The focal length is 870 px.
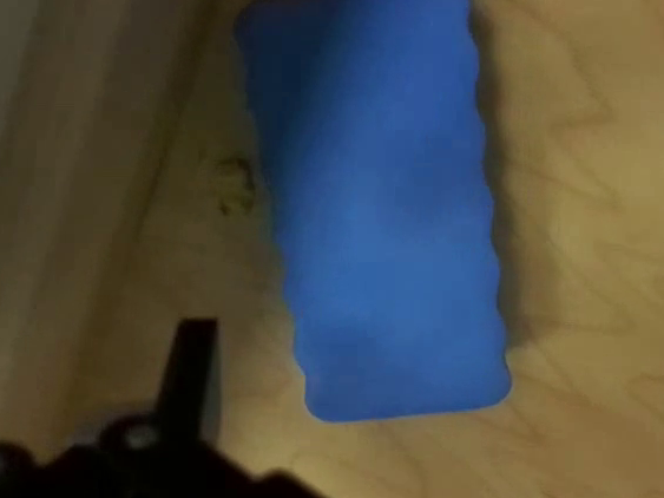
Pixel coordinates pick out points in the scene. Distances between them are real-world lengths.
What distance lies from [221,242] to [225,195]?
0.045 ft

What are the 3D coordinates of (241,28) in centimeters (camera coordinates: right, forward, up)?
(-2.1, 19.9, 5.1)

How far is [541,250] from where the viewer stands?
0.767ft

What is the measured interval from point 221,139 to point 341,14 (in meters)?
0.05

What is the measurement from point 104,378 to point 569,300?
0.13 metres

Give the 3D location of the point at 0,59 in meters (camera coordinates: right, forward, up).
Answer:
(-0.038, 0.099, 0.022)

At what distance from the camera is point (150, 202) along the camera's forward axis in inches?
9.00

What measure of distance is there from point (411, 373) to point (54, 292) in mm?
98

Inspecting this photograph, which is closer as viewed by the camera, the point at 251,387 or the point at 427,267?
the point at 427,267

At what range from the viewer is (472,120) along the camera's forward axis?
0.21 meters

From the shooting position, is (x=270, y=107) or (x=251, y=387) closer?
(x=270, y=107)

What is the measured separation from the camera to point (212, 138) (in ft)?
0.74

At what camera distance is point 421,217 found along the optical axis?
21.3cm

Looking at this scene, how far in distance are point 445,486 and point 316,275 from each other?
0.08 m

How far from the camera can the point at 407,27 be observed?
0.651 feet

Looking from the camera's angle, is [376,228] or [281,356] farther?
[281,356]

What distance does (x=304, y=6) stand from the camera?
7.76 inches

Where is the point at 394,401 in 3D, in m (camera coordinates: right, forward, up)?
(0.016, 0.228, -0.040)

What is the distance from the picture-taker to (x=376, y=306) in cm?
22.1

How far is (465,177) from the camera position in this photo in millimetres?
210

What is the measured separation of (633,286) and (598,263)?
12mm
